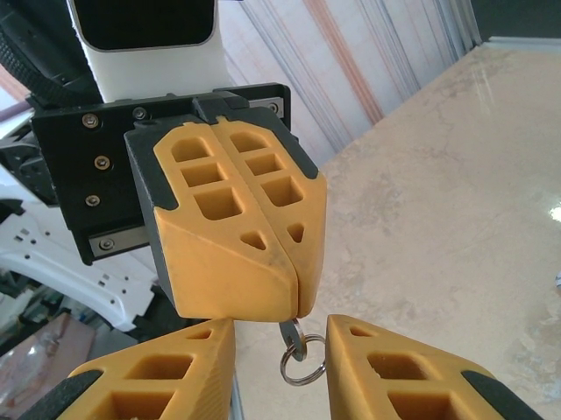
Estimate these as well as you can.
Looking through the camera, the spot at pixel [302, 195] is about four inches away.
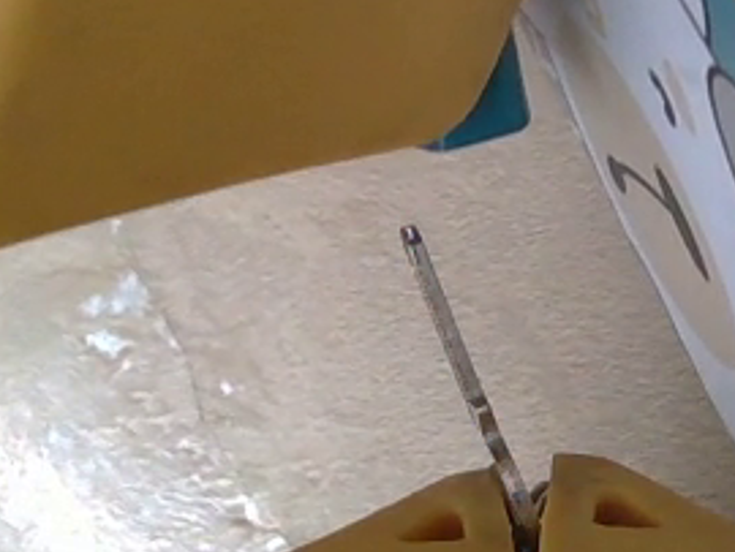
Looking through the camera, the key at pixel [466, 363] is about five inches away.
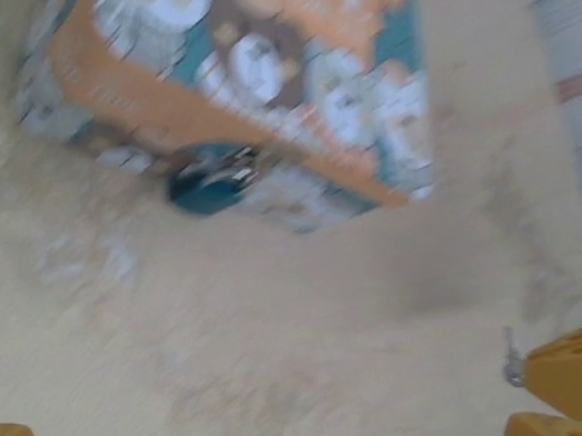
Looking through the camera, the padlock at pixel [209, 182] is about ten inches away.
